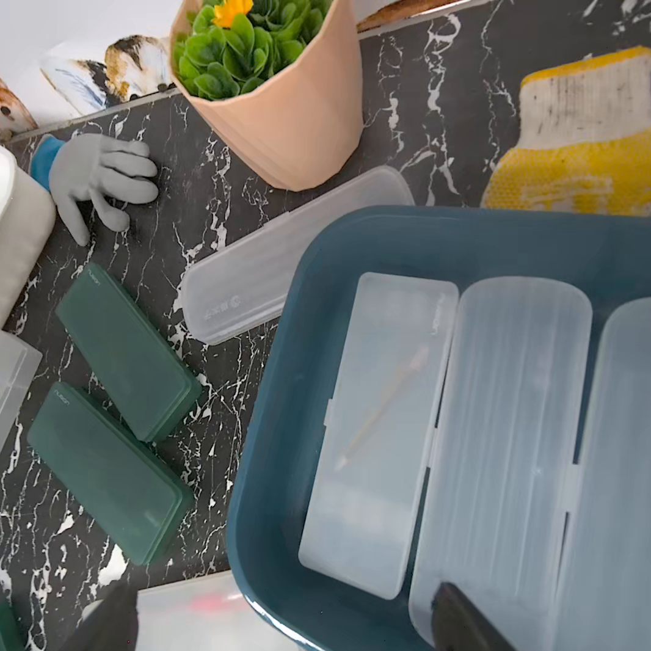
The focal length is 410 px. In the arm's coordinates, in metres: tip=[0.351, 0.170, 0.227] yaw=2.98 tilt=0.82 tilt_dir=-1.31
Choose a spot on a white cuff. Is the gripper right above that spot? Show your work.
White cuff: at (587, 105)
Going straight down, the gripper lands at: (406, 534)
Offset right in the picture ≈ 0.139 m
Offset up in the picture ≈ 0.267 m
Picture right, in the arm's axes = (cos(yaw), sin(yaw)) = (cos(2.98), sin(2.98)) = (-0.987, 0.161)
Picture up, in the arm's axes = (-sin(yaw), cos(yaw)) = (-0.161, -0.987)
Move = offset right * picture right + offset up * picture up = 0.139 * (-0.987, 0.161) + 0.267 * (-0.161, -0.987) = (-0.180, -0.241) m
Goal = tip + move = (0.351, 0.170) + (-0.180, -0.241) = (0.171, -0.071) m
Length of the move = sqrt((-0.180)^2 + (-0.241)^2) = 0.301 m
Lined up (within 0.02 m)? 0.301 >= 0.02, so no
